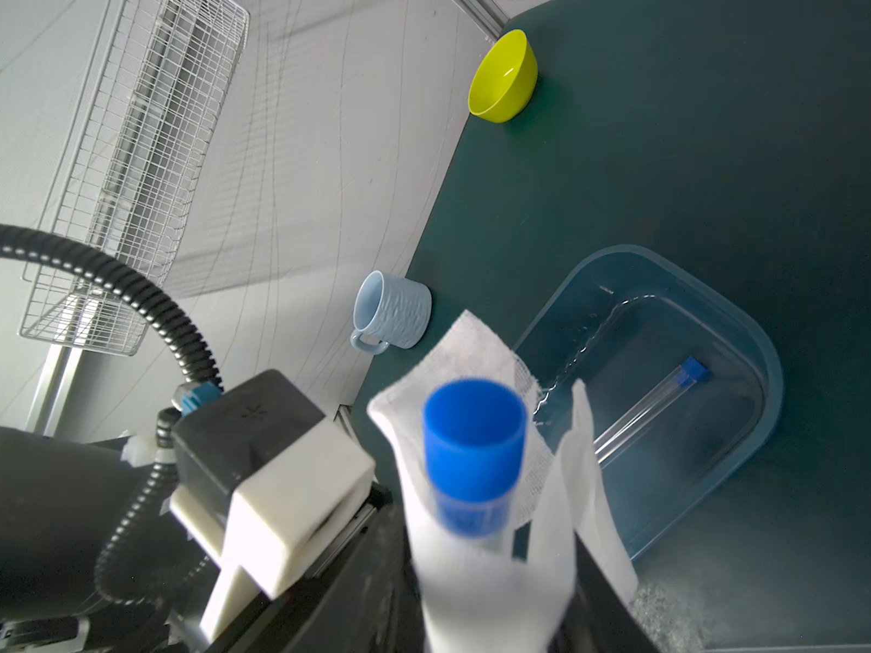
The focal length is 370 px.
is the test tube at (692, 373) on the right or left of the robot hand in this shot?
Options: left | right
right
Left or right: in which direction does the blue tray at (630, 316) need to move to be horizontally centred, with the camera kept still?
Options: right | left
left
